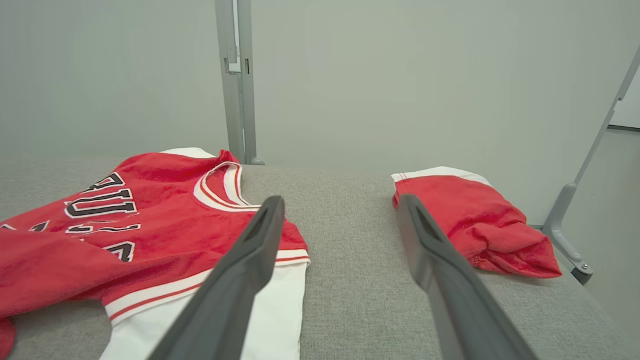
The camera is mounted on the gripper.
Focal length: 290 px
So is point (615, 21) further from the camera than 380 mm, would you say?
yes
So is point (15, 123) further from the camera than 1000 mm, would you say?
no
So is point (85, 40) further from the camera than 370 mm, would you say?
yes
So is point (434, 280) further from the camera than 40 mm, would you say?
yes
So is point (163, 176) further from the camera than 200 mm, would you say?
yes
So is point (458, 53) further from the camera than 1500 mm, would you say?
no
